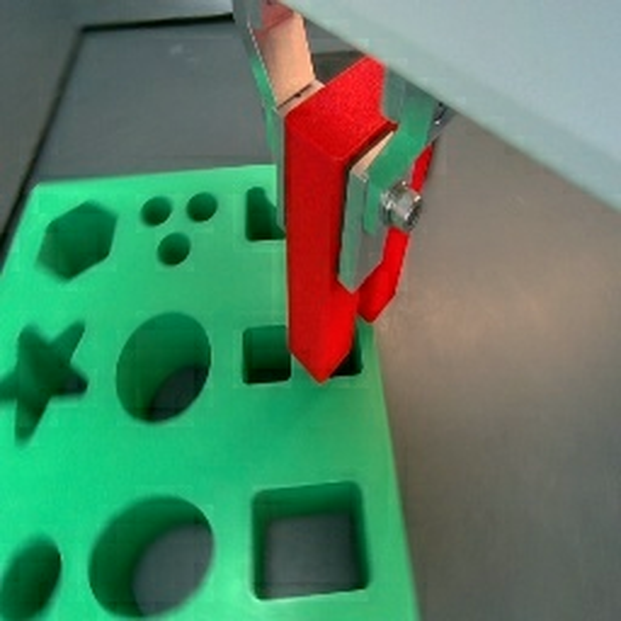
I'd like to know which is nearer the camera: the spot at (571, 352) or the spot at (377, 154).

spot at (377, 154)

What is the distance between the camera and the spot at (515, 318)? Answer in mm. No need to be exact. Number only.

279

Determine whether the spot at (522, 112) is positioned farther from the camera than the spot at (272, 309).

No.

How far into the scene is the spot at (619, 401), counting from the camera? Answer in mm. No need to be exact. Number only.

250

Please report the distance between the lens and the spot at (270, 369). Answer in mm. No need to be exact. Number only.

249

